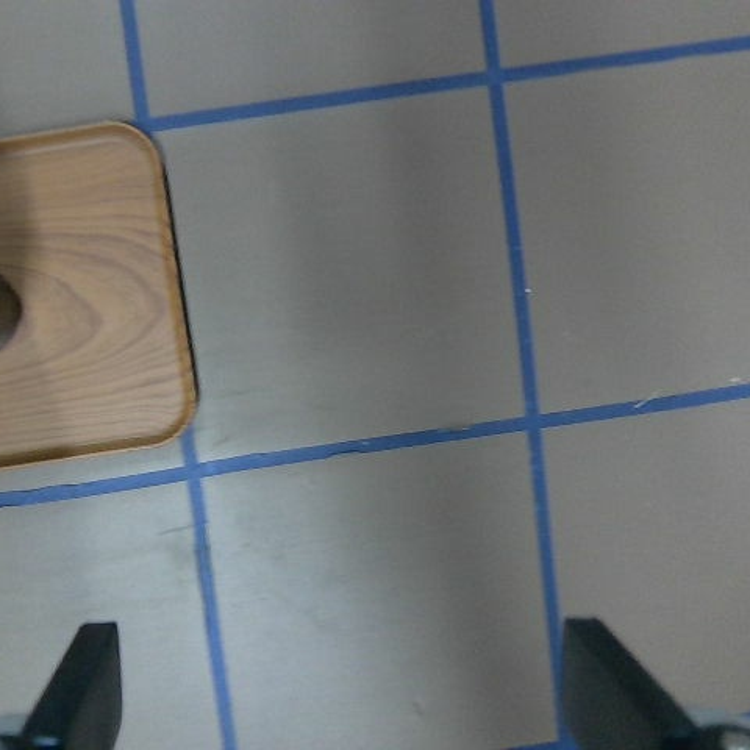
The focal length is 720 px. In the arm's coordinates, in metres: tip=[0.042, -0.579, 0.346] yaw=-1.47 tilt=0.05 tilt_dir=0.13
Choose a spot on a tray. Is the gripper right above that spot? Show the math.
Tray: pixel (61, 210)
Going straight down, the gripper lands at: (298, 432)
Offset right in the picture ≈ -0.161 m
Offset up in the picture ≈ 0.155 m
Picture right, in the arm's axes = (cos(yaw), sin(yaw)) = (cos(-1.47), sin(-1.47)) = (0.101, -0.995)
Picture up, in the arm's axes = (-sin(yaw), cos(yaw)) = (0.995, 0.101)
Move = offset right × picture right + offset up × picture up = -0.161 × (0.101, -0.995) + 0.155 × (0.995, 0.101) = (0.138, 0.176) m
Target = tip + move = (0.042, -0.579) + (0.138, 0.176) = (0.180, -0.403) m
Length of the move = √(0.138² + 0.176²) = 0.224 m
Lined up (within 0.02 m)? 0.224 ≥ 0.02, so no
